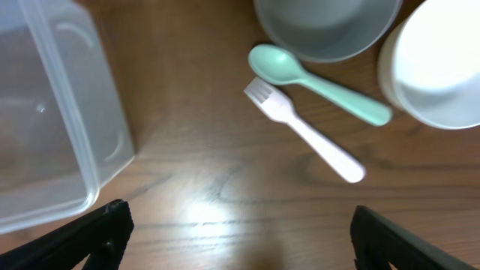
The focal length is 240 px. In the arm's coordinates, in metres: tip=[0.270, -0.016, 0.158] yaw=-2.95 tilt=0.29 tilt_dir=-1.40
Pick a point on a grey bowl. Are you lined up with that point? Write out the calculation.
Grey bowl: at (325, 29)
Going straight down, the gripper lands at: (237, 144)
Gap right in the image ≈ 0.088 m
Gap up in the image ≈ 0.117 m
Image right, in the arm's axes = (cos(yaw), sin(yaw)) = (cos(-2.95), sin(-2.95)) = (-0.982, -0.190)
Image up, in the arm's axes = (-sin(yaw), cos(yaw)) = (0.190, -0.982)
Move = gap right * image right + gap up * image up = 0.088 * (-0.982, -0.190) + 0.117 * (0.190, -0.982) = (-0.064, -0.132) m
Goal = tip + move = (0.270, -0.016) + (-0.064, -0.132) = (0.206, -0.148) m
Length of the move = sqrt((-0.064)^2 + (-0.132)^2) = 0.147 m
Lined up (within 0.02 m)? 0.147 >= 0.02, so no
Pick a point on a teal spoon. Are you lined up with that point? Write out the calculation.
Teal spoon: at (275, 64)
Going straight down, the gripper lands at: (237, 144)
Gap right in the image ≈ 0.037 m
Gap up in the image ≈ 0.082 m
Image right, in the arm's axes = (cos(yaw), sin(yaw)) = (cos(-2.95), sin(-2.95)) = (-0.982, -0.190)
Image up, in the arm's axes = (-sin(yaw), cos(yaw)) = (0.190, -0.982)
Move = gap right * image right + gap up * image up = 0.037 * (-0.982, -0.190) + 0.082 * (0.190, -0.982) = (-0.021, -0.088) m
Goal = tip + move = (0.270, -0.016) + (-0.021, -0.088) = (0.249, -0.104) m
Length of the move = sqrt((-0.021)^2 + (-0.088)^2) = 0.090 m
Lined up (within 0.02 m)? 0.090 >= 0.02, so no
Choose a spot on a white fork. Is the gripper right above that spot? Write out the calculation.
White fork: at (268, 98)
Going straight down, the gripper lands at: (237, 144)
Gap right in the image ≈ 0.032 m
Gap up in the image ≈ 0.049 m
Image right, in the arm's axes = (cos(yaw), sin(yaw)) = (cos(-2.95), sin(-2.95)) = (-0.982, -0.190)
Image up, in the arm's axes = (-sin(yaw), cos(yaw)) = (0.190, -0.982)
Move = gap right * image right + gap up * image up = 0.032 * (-0.982, -0.190) + 0.049 * (0.190, -0.982) = (-0.022, -0.054) m
Goal = tip + move = (0.270, -0.016) + (-0.022, -0.054) = (0.248, -0.070) m
Length of the move = sqrt((-0.022)^2 + (-0.054)^2) = 0.058 m
Lined up (within 0.02 m)? 0.058 >= 0.02, so no
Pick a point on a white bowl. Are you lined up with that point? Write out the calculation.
White bowl: at (429, 60)
Going straight down, the gripper lands at: (237, 144)
Gap right in the image ≈ 0.196 m
Gap up in the image ≈ 0.089 m
Image right, in the arm's axes = (cos(yaw), sin(yaw)) = (cos(-2.95), sin(-2.95)) = (-0.982, -0.190)
Image up, in the arm's axes = (-sin(yaw), cos(yaw)) = (0.190, -0.982)
Move = gap right * image right + gap up * image up = 0.196 * (-0.982, -0.190) + 0.089 * (0.190, -0.982) = (-0.176, -0.125) m
Goal = tip + move = (0.270, -0.016) + (-0.176, -0.125) = (0.094, -0.141) m
Length of the move = sqrt((-0.176)^2 + (-0.125)^2) = 0.216 m
Lined up (within 0.02 m)? 0.216 >= 0.02, so no
